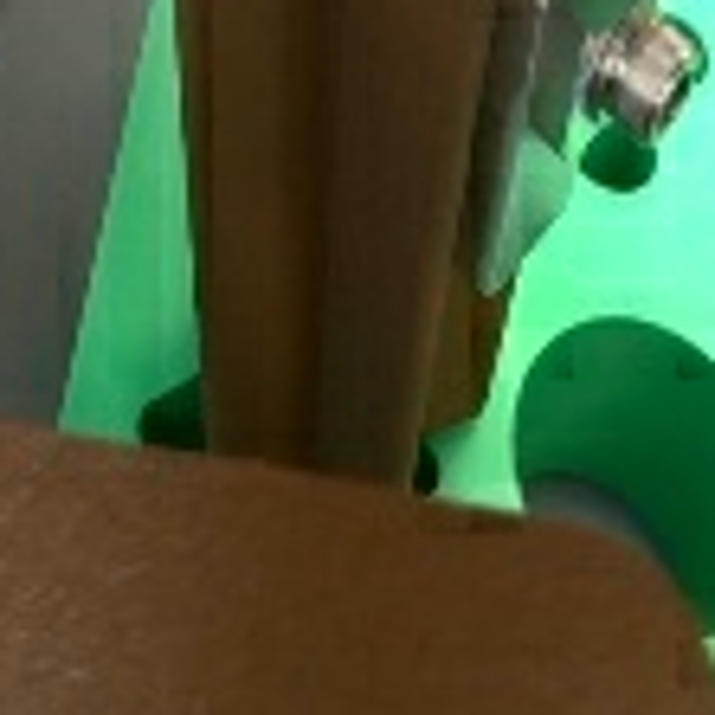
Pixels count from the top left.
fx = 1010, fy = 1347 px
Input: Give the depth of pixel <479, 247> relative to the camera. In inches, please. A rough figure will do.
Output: 6 in
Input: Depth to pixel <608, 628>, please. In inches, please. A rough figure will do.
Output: 3 in
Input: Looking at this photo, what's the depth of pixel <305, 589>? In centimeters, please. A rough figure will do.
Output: 7 cm
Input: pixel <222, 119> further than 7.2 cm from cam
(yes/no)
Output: yes
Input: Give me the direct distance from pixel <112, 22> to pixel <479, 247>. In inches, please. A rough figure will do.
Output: 8 in
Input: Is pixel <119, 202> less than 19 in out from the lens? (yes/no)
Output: yes
